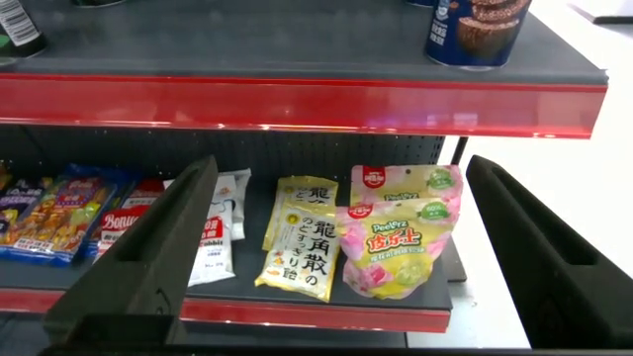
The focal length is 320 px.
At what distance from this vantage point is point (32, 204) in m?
0.671

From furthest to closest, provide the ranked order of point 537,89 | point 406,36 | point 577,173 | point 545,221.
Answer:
1. point 577,173
2. point 406,36
3. point 537,89
4. point 545,221

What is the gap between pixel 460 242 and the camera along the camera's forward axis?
1.206 m

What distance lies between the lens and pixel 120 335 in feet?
0.201

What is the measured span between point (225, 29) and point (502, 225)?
30.7 centimetres

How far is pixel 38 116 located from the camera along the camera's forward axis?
0.849ft

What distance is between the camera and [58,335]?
63 mm

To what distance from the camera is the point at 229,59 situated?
0.851ft

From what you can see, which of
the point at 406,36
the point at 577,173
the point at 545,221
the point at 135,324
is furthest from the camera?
the point at 577,173

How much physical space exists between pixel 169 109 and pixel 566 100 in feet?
0.954

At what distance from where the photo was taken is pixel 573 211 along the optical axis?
52.16 inches

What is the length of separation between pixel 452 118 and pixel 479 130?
23 millimetres

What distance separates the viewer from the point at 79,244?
0.610m

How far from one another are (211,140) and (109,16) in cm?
34.5

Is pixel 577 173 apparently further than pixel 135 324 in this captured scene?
Yes

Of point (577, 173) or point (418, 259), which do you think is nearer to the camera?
point (418, 259)

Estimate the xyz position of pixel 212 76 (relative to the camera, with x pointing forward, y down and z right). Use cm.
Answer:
(24.2, -7.7, -7.9)

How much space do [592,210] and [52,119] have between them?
171.3cm

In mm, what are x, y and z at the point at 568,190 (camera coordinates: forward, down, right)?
(1395, 45, 1067)

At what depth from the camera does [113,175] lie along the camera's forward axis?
72.3 centimetres

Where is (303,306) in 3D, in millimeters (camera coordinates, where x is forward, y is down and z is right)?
(552, 214, -25)

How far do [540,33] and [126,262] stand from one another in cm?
34.7

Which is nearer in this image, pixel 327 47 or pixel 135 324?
pixel 135 324
